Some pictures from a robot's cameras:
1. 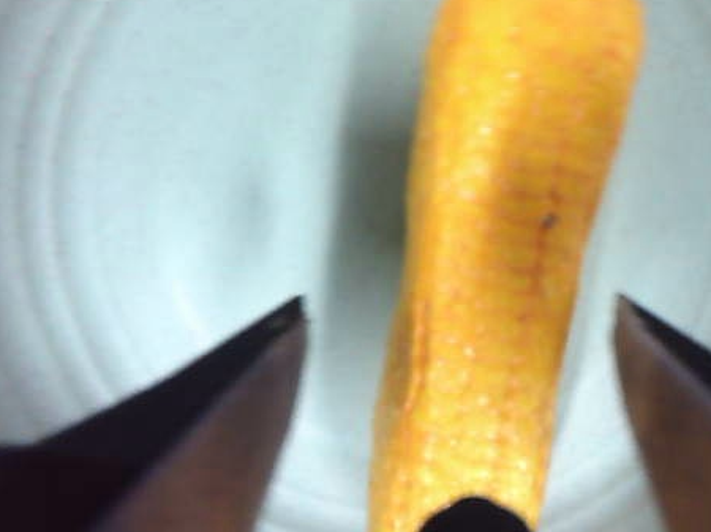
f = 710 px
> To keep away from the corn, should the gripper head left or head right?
left
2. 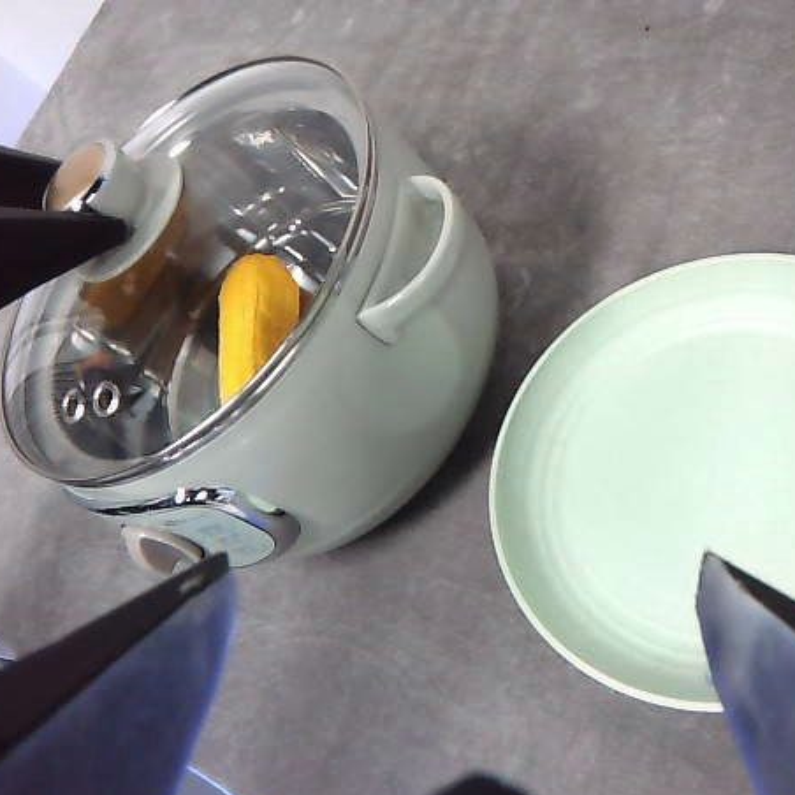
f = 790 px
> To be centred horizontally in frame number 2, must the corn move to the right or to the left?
right
